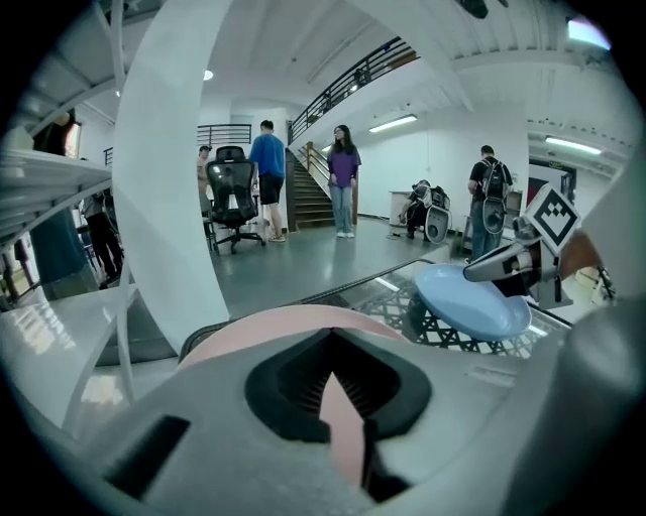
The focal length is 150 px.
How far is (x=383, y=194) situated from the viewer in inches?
132.35

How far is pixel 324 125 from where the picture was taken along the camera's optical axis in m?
2.871

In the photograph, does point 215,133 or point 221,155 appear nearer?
point 221,155

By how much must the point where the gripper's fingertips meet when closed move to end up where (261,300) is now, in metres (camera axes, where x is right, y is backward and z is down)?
(-0.405, -0.718, 0.210)

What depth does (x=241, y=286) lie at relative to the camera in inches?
37.08

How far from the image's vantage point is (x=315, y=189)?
11.046 ft

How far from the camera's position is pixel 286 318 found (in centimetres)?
20.6

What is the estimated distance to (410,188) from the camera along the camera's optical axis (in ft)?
9.262

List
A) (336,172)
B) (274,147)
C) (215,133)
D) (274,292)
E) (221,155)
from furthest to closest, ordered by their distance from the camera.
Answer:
(215,133)
(336,172)
(274,147)
(221,155)
(274,292)

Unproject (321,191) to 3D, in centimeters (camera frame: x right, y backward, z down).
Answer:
(-19.8, -339.3, -149.9)

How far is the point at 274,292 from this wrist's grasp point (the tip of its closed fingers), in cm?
89.3

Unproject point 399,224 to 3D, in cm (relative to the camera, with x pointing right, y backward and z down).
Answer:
(137.8, -285.6, -63.6)

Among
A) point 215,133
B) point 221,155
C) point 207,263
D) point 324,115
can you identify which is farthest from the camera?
point 215,133

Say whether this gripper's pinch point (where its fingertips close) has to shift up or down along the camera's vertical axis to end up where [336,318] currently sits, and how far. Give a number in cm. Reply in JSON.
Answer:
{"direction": "down", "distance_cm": 3.9}

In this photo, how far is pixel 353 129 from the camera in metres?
2.981

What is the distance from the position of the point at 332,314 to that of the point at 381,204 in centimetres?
374.2

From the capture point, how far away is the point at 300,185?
327.7 centimetres

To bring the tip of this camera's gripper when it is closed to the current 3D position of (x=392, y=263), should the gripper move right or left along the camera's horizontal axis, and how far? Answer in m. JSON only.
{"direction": "right", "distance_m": 0.560}

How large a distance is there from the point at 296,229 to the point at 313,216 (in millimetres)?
573

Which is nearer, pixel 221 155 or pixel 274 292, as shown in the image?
pixel 274 292

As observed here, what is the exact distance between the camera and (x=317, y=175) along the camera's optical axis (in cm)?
363.1

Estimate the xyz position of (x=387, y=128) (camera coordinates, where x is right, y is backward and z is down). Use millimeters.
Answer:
(1285, -2722, -2885)

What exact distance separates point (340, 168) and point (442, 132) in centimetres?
227.0

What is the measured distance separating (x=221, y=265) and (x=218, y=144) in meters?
5.188

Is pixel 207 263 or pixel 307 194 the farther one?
pixel 307 194

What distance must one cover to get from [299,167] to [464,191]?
387.4 cm

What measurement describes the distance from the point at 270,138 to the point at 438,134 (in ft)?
9.511
